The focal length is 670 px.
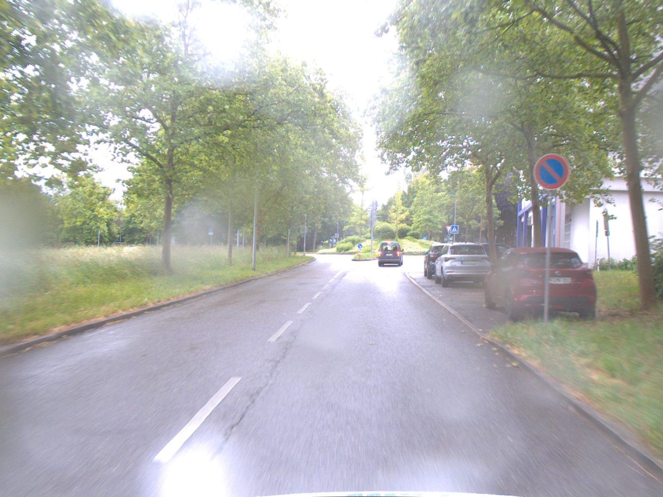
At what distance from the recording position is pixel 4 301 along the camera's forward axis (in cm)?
1369

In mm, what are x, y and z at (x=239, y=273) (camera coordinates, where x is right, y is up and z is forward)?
(-4078, -1079, 30068)

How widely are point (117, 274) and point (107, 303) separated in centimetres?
743

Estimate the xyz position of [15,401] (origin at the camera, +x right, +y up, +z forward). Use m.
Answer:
(-3.10, -1.44, 6.73)

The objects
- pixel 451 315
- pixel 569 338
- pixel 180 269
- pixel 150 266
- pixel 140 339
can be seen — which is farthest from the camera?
pixel 180 269

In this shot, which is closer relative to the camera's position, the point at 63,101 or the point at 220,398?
the point at 220,398

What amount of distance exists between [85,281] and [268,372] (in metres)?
13.0

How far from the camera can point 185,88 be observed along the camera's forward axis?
21.9 meters

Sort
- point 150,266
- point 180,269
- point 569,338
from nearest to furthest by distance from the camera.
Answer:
point 569,338, point 150,266, point 180,269

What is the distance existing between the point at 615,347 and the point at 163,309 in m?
11.2

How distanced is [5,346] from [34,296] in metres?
6.55

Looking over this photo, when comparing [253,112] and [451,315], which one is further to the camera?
[253,112]

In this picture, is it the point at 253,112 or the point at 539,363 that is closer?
the point at 539,363

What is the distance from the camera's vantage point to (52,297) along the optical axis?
15.0 metres

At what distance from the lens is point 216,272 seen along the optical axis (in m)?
29.3

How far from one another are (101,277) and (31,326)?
35.6 feet

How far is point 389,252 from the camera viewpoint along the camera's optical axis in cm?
5066

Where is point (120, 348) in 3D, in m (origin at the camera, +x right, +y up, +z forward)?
(-3.10, -1.40, 10.03)

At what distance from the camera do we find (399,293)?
21.2 meters

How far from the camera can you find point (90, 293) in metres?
16.3

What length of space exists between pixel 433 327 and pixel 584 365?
494 cm

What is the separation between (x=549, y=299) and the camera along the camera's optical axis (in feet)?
37.2

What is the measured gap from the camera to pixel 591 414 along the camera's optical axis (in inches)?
238
